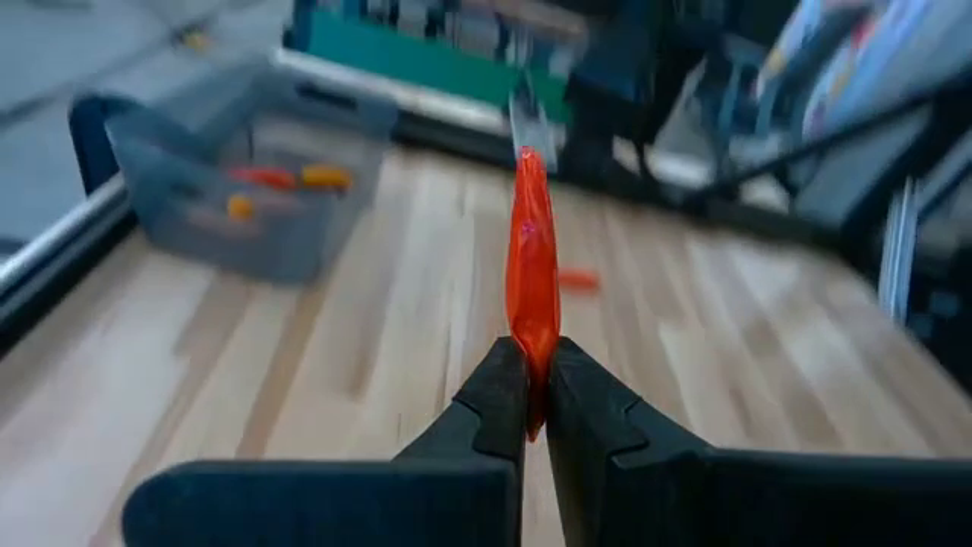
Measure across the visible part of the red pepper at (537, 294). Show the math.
True size ≈ 1.1 cm
Endpoints: (506, 294), (559, 294)
Size in pixels = 559 − 506 = 53 px
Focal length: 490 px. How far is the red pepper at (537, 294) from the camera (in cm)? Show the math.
Distance = focal length × true size ÷ size in pixels = 490 × 1.1 ÷ 53 = 10.2 cm
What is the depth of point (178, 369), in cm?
27.3
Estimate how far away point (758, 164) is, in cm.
55.9
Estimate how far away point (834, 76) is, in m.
2.699
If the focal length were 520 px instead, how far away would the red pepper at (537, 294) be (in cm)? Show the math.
Distance = focal length × true size ÷ size in pixels = 520 × 1.1 ÷ 53 = 10.8 cm
